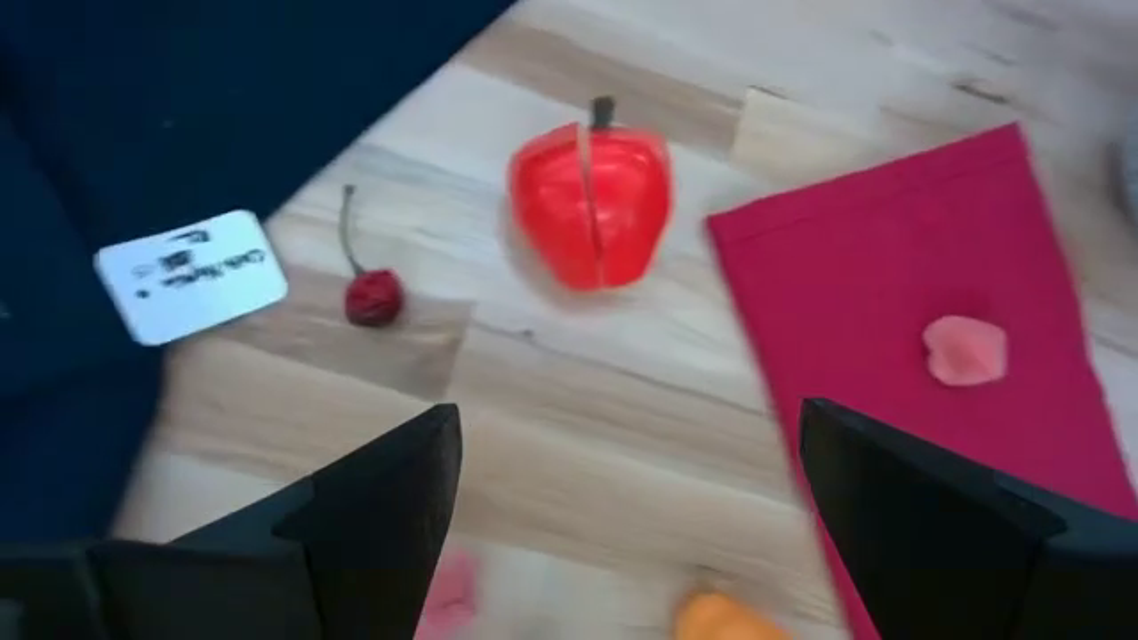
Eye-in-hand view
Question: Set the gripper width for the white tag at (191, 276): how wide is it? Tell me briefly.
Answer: The real width of the white tag at (191, 276) is roughly 36 mm.

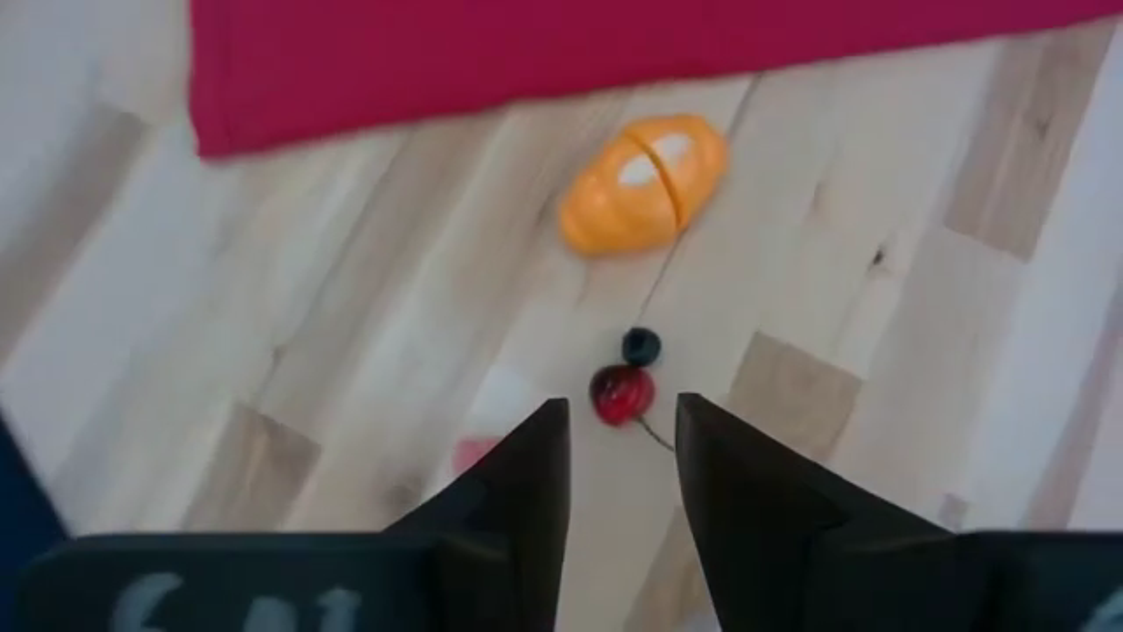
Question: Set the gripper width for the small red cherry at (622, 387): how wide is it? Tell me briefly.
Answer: The real width of the small red cherry at (622, 387) is roughly 23 mm.

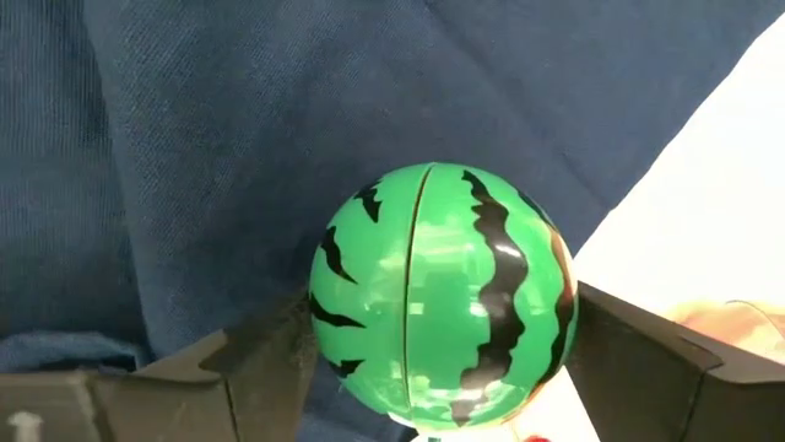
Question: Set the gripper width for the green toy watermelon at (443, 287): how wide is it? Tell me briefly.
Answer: The real width of the green toy watermelon at (443, 287) is roughly 54 mm.

